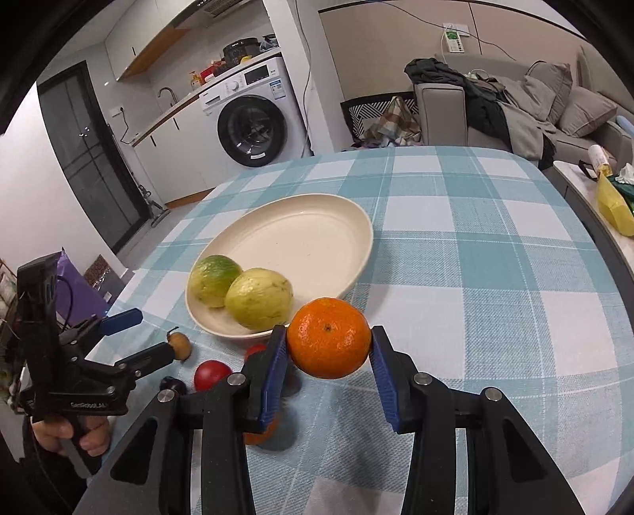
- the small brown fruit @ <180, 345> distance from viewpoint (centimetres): 18.2
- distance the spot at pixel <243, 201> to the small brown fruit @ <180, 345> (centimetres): 29.9
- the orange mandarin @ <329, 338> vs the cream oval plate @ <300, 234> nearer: orange mandarin
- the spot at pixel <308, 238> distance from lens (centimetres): 26.2
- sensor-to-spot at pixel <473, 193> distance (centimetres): 25.9
